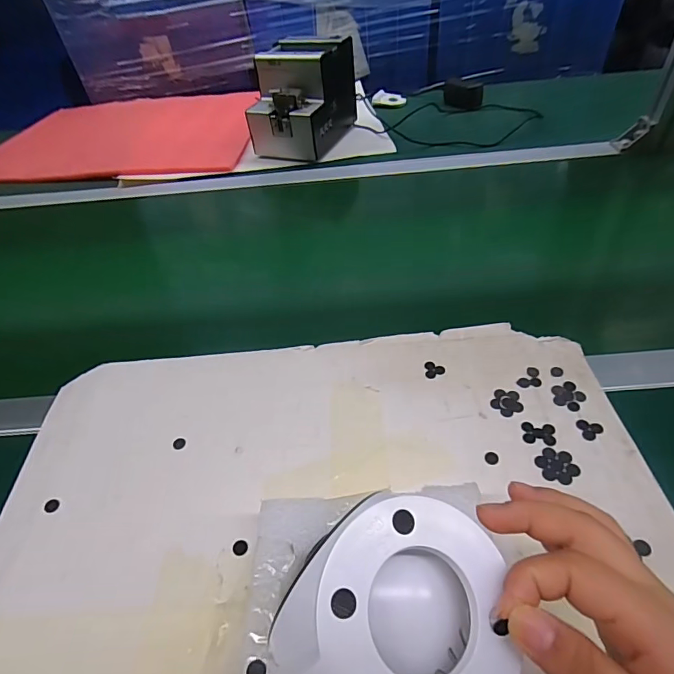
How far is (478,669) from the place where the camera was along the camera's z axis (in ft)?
0.549

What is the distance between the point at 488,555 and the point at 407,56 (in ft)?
3.707

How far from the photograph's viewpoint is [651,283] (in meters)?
1.653

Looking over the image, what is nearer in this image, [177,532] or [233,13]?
[177,532]

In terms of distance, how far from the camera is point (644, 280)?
5.481 ft

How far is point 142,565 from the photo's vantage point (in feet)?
1.006

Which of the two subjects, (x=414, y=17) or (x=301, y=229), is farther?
(x=301, y=229)

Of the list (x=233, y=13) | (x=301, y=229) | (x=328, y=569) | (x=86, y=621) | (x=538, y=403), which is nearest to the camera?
(x=328, y=569)

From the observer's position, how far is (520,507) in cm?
19.3

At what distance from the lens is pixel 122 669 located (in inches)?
10.43

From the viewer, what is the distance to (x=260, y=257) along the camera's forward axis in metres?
1.470

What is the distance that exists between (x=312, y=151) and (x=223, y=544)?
0.625m

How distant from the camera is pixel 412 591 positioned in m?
0.190

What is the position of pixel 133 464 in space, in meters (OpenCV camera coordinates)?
(-0.169, 0.106, 0.361)

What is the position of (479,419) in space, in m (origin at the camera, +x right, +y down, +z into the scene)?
(0.120, 0.070, 0.366)

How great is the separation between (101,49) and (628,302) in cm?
194.4

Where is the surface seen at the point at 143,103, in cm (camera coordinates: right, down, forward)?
(-45.8, -55.3, 102.8)

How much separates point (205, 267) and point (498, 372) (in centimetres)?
130.5

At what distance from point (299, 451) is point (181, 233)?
49.11 inches

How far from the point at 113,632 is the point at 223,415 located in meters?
0.166

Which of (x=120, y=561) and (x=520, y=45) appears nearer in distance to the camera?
(x=120, y=561)

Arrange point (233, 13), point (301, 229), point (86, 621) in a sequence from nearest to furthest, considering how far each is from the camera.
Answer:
point (86, 621), point (233, 13), point (301, 229)

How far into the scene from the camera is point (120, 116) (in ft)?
3.274
